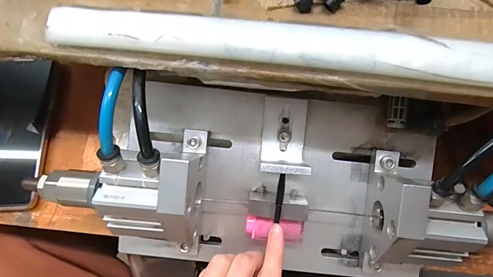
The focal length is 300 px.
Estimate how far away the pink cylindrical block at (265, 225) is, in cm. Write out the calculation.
Endpoints: (245, 227), (302, 232)
Physical span ≈ 4.8 cm
Span in pixels = √((302 − 245)² + (232 − 227)²) = 57 px
Distance = focal length × physical span ÷ span in pixels = 300 × 4.8 ÷ 57 = 25.3 cm
